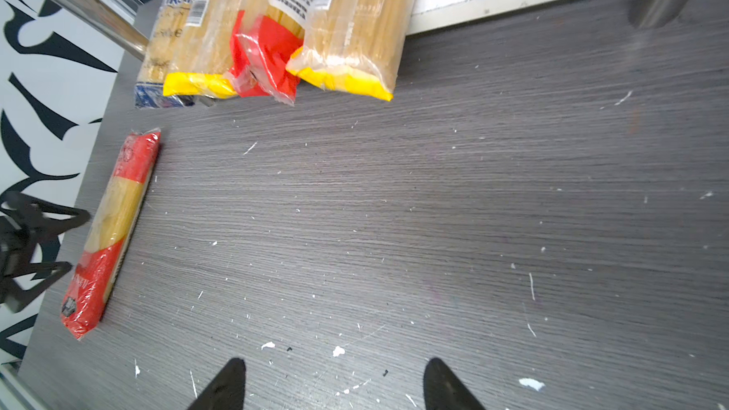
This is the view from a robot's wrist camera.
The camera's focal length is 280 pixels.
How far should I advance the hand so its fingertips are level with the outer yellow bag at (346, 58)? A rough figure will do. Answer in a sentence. Counting only the direction the gripper points, the outer yellow bag at (346, 58) is ahead of the jaw tips by 6in.
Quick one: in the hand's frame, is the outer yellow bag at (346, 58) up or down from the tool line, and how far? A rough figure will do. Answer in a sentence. The TCP, moving up or down in the gripper's own frame to center on the outer yellow bag at (346, 58), needs to go 4in up.
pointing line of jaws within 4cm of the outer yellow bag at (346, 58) No.
